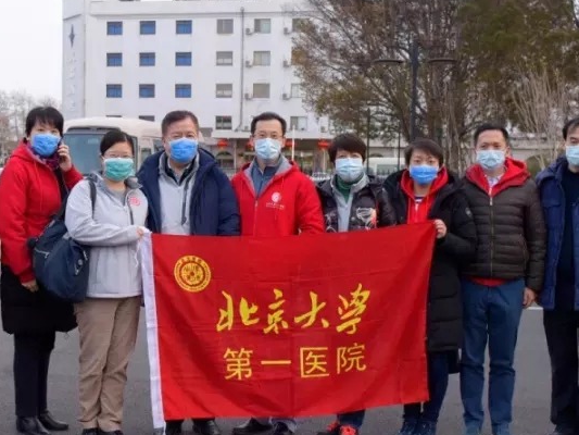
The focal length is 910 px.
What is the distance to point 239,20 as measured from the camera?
6767cm

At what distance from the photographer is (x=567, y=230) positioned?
5.55 meters

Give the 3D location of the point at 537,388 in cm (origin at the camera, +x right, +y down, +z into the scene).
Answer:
(193, 134, 722)

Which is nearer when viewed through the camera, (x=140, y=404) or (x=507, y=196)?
(x=507, y=196)

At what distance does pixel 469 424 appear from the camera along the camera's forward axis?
5.66 metres

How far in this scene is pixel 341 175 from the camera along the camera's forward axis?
572cm

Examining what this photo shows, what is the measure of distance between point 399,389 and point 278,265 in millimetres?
1058

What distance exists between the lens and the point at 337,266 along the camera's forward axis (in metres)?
5.58

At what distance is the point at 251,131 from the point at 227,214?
0.59 metres

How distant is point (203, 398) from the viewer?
18.2ft

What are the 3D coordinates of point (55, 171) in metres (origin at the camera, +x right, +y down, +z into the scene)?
(-1.47, -0.29, 5.69)

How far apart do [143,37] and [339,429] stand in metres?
66.2

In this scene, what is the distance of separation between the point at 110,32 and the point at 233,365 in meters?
67.5

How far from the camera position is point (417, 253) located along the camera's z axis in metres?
5.53

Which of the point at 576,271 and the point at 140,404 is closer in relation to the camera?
the point at 576,271

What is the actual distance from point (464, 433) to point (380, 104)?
22.9 meters

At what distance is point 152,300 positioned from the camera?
5.45 m

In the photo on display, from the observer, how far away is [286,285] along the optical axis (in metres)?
5.58

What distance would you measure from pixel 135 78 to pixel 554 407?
66.4 metres

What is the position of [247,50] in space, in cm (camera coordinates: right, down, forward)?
(-318, -1248, 6791)
